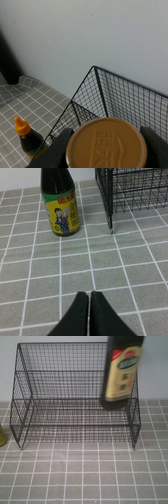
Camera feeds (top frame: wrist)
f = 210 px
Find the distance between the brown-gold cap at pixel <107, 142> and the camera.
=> 8.9 cm
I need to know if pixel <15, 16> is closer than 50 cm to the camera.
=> Nope
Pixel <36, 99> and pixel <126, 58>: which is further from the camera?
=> Pixel <36, 99>
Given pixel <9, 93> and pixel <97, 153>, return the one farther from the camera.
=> Pixel <9, 93>
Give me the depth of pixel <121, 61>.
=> 43.0 cm
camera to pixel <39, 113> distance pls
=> 80.2 cm
